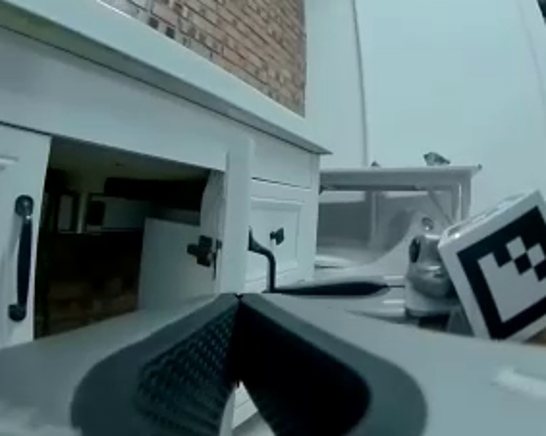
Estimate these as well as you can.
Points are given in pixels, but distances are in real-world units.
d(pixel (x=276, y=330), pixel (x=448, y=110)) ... 1.557 meters.
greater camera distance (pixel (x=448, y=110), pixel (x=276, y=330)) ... Pixel (x=448, y=110).
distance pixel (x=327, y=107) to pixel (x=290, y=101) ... 0.215 meters.
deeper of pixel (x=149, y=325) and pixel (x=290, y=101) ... Pixel (x=290, y=101).
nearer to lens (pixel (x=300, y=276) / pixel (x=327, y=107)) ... Pixel (x=300, y=276).
